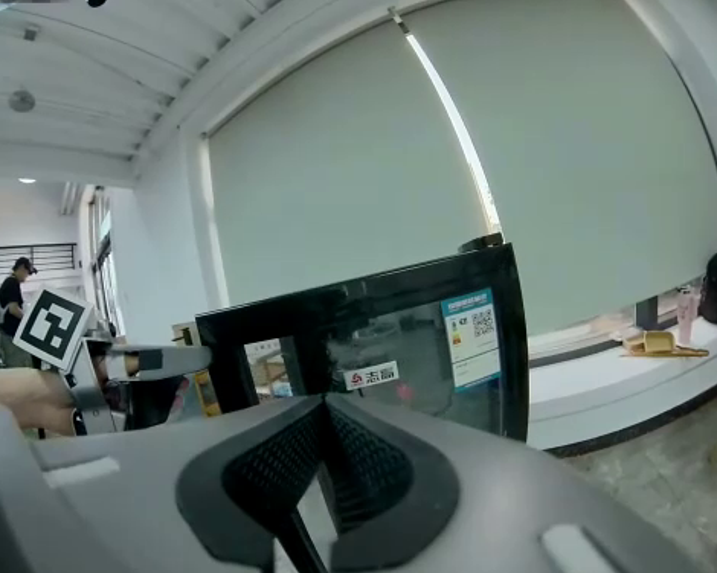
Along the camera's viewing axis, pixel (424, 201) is 40.5 in out.
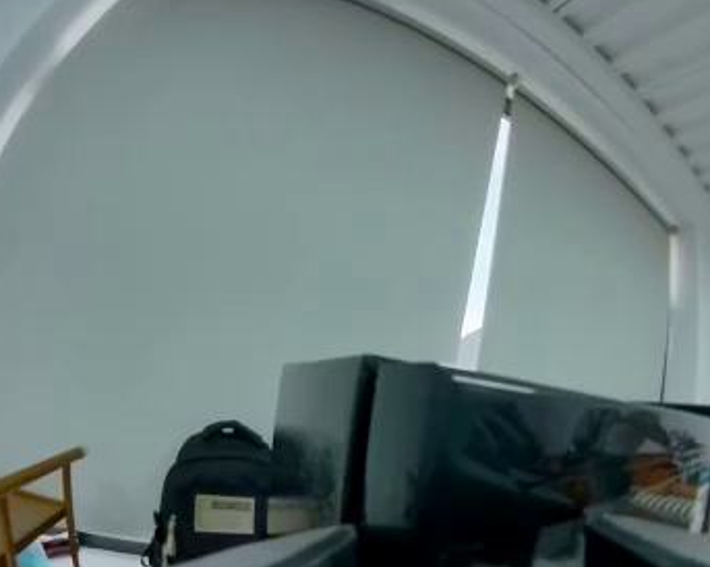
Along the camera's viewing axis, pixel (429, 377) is 3.5 in out.
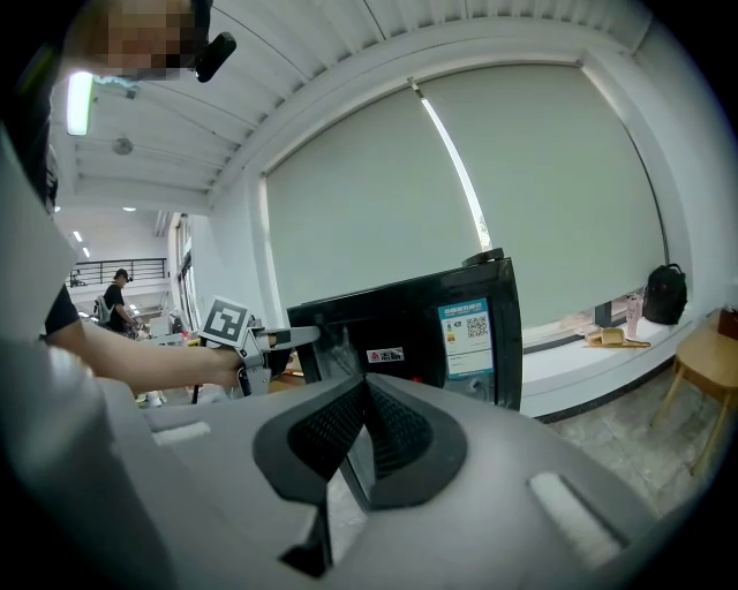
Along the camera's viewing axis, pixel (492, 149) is 28.1 in out.
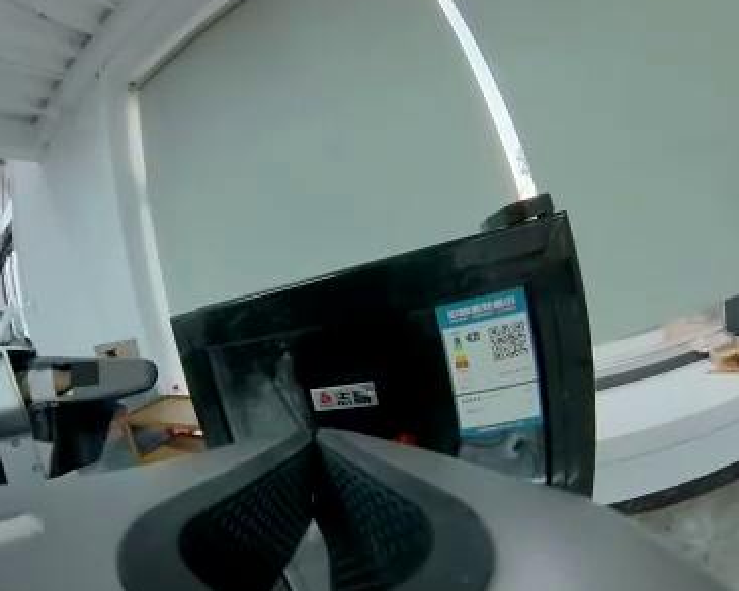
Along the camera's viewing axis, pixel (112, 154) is 45.2 in out.
